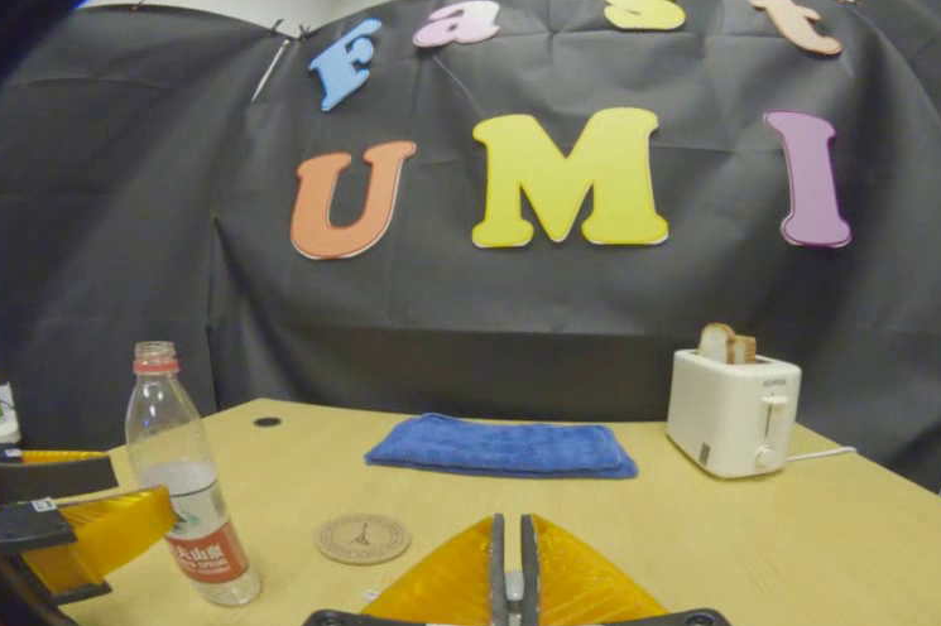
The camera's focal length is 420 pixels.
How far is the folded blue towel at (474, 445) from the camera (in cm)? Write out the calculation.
True span ≈ 35.2 cm
Edges: (381, 440), (630, 456)
Apparent span = sqrt((630 - 381)^2 + (456 - 440)^2) = 250 px
Distance from the camera = focal length * true span / apparent span = 420 * 35.2 / 250 = 59.1 cm
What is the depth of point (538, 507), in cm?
43.2
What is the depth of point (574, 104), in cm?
65.1
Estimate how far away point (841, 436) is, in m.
0.611
